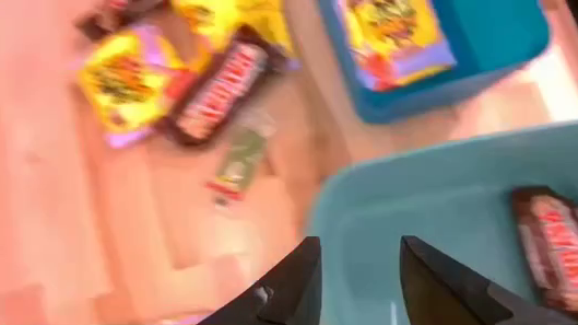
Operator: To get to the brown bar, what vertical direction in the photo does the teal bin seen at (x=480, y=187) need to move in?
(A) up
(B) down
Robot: (B) down
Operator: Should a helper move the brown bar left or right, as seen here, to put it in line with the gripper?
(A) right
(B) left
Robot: (B) left
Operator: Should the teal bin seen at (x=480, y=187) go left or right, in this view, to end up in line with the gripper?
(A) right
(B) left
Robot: (B) left
